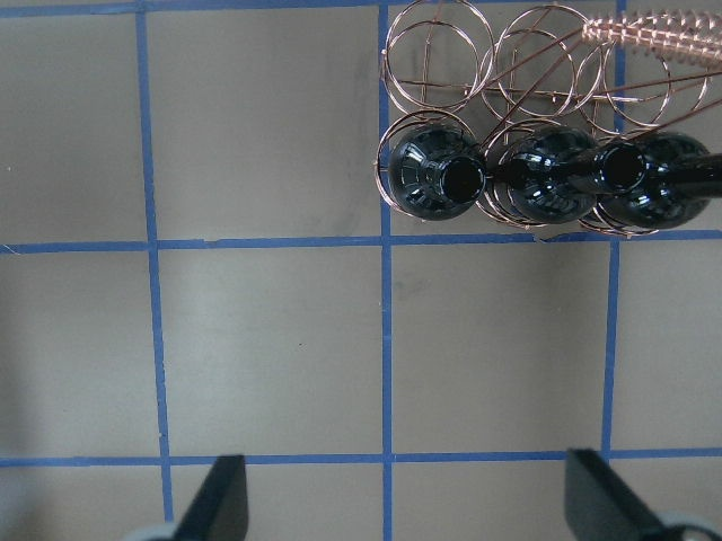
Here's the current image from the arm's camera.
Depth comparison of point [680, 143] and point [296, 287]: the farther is point [296, 287].
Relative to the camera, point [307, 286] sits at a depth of 55.0 cm.
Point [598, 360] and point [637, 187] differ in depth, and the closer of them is point [637, 187].
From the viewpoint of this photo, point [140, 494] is 58.1 cm away.
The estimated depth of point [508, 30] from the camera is 50.5 cm.
